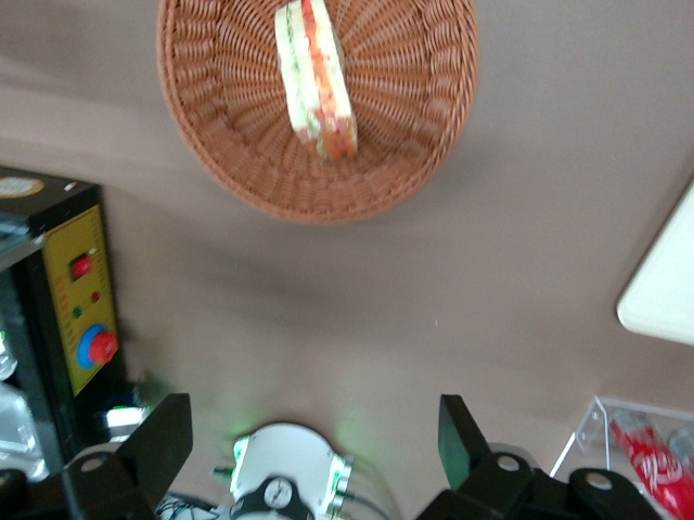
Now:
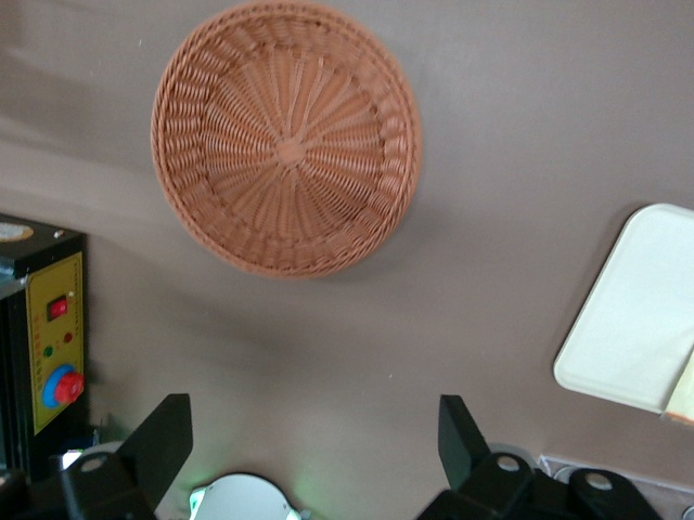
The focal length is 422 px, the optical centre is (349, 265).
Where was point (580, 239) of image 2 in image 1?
[661, 162]
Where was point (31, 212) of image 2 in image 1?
[38, 164]
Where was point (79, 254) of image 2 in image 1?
[96, 207]
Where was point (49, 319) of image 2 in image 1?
[73, 278]
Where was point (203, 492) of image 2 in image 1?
[246, 441]
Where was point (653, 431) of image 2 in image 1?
out of view
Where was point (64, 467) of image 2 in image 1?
[109, 423]
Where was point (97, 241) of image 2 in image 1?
[112, 192]
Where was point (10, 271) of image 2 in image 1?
[23, 230]
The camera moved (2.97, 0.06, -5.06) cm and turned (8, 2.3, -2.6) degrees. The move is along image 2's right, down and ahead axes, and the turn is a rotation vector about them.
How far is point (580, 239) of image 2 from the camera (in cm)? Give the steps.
In image 1: (661, 162)
Lens distortion: small
Without the rotation = (661, 162) rotated by (-8, -2.3, 2.6) degrees = (632, 238)
Disparity in x = 632 - 580 = 52 px
Pixels from centre = 632 - 349 = 283 px
Depth = (focal length * move right - pixels from centre * move ahead) / disparity = (422 * 2.97 - 283 * (-5.06)) / 52 = (1253.34 - (-1431.98)) / 52 = 2685.32 / 52 = 51.6 cm
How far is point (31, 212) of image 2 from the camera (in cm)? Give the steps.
In image 1: (38, 164)
Lens distortion: small
Without the rotation = (38, 164) rotated by (-8, -2.3, 2.6) degrees = (23, 208)
Disparity in x = 23 - 31 = -8 px, too small to triangulate
Estimated depth: about 54.9 cm
